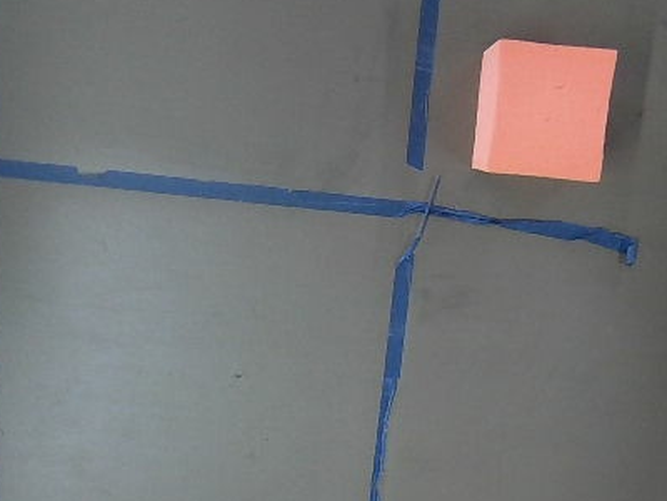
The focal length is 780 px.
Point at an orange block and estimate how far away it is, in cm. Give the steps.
Position in the image: (544, 94)
Endpoints: (537, 176), (550, 45)
Apparent size = √((550 - 537)² + (176 - 45)²) = 132 px
Actual size ≈ 6.1 cm
Distance = focal length × actual size / apparent size = 780 × 6.1 / 132 = 36.0 cm
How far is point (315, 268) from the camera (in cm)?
45.3
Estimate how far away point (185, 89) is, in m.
0.425
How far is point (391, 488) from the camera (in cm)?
49.2
